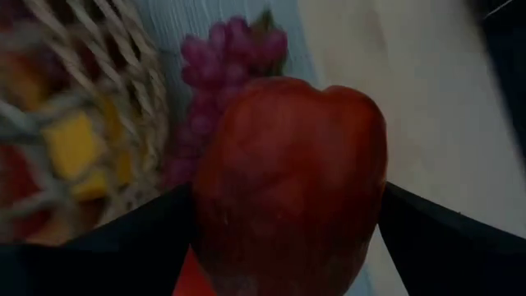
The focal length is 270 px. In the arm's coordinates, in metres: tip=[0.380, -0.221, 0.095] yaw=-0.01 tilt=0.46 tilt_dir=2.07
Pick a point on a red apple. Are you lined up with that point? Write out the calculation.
Red apple: at (288, 181)
Spot straight below the gripper: (289, 197)
Offset right in the image: about 0.005 m
Offset up in the image: about 0.008 m
Image right, in the arm's axes = (cos(yaw), sin(yaw)) = (cos(-0.01), sin(-0.01)) = (1.000, -0.010)
Image up, in the arm's axes = (-sin(yaw), cos(yaw)) = (0.010, 1.000)
Move = offset right * image right + offset up * image up = 0.005 * (1.000, -0.010) + 0.008 * (0.010, 1.000) = (0.005, 0.008) m
Goal = tip + move = (0.380, -0.221) + (0.005, 0.008) = (0.385, -0.213) m
Length of the move = sqrt(0.005^2 + 0.008^2) = 0.009 m
Lined up (within 0.02 m)? 0.009 < 0.02, so yes
